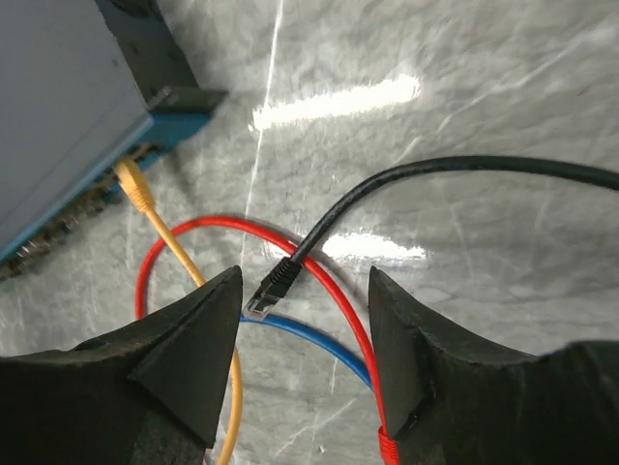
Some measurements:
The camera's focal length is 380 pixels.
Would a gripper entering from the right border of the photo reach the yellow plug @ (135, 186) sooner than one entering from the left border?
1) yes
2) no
2
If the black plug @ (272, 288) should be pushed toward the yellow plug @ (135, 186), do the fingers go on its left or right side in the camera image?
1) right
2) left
1
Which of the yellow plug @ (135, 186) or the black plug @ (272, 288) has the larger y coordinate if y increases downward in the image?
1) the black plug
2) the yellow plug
1
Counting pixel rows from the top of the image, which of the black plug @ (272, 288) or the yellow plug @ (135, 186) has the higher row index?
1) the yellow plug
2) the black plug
2
